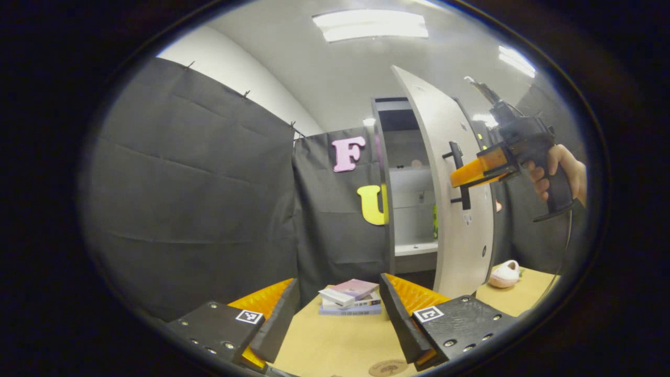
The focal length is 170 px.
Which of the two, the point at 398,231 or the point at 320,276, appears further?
the point at 320,276

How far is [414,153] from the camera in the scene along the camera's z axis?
0.679 m

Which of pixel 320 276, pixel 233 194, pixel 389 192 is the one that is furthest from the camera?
pixel 320 276

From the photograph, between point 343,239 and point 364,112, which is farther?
point 364,112

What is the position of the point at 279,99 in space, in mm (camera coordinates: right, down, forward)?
(-753, -1446, 1924)

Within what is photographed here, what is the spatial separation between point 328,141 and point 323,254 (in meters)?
1.040

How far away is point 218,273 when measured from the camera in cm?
59.9

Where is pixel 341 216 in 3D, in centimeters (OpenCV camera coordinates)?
(4.7, 19.1, 110.3)

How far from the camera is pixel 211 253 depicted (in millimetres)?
611

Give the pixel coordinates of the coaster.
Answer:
(388, 367)

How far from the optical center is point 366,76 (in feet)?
6.352

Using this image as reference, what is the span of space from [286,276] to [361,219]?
0.685 metres

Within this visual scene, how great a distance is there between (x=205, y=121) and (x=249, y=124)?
38.6cm

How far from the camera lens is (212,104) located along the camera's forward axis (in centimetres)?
69.3

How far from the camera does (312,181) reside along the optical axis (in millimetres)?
1249

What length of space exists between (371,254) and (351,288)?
368mm

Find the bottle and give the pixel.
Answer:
(435,222)

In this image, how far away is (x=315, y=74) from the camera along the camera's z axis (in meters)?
1.932

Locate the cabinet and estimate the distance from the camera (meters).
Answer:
(408, 173), 0.662 meters

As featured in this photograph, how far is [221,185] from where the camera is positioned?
761 millimetres
